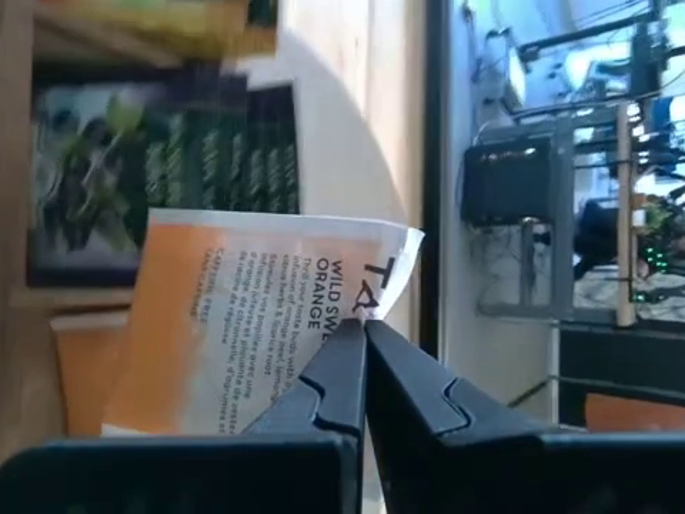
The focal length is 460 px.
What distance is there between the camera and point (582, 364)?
3746mm

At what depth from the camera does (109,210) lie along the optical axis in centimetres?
14.3

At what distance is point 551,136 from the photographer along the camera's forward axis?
2774 mm

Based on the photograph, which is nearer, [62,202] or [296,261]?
[296,261]

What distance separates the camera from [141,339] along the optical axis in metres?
0.11

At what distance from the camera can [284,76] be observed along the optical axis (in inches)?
10.81

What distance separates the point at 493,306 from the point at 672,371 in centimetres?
151.0

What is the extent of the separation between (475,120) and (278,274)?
3.26 m

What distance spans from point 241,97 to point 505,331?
3.60m

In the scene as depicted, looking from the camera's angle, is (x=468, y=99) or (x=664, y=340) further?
(x=664, y=340)

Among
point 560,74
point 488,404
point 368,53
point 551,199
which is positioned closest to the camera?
point 488,404

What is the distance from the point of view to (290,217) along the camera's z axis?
0.11 m

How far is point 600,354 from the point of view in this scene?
368.3 centimetres

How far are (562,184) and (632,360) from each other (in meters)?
1.71

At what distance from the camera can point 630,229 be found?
2606mm

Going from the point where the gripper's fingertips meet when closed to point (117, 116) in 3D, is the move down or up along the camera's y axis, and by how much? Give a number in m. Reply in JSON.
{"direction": "up", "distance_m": 0.064}

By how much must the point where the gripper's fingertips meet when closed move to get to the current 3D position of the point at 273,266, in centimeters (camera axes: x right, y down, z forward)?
(-2.4, -1.7, 0.2)

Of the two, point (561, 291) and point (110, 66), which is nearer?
point (110, 66)

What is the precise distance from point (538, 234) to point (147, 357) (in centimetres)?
320.8

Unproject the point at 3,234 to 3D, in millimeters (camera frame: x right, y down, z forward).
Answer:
(-100, -7, 132)

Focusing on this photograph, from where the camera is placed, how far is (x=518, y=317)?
3.04m

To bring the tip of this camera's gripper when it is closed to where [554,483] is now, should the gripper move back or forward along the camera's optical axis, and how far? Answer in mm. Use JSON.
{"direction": "back", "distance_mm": 74}

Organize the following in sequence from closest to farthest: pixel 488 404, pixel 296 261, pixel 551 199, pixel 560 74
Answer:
pixel 488 404 < pixel 296 261 < pixel 551 199 < pixel 560 74

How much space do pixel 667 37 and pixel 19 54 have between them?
11.679ft

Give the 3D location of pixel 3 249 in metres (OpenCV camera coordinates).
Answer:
(-0.101, -0.002, 0.133)

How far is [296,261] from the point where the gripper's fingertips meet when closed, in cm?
2.5

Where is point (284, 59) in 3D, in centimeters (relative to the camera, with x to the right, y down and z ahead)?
(-3.5, -11.8, 27.5)
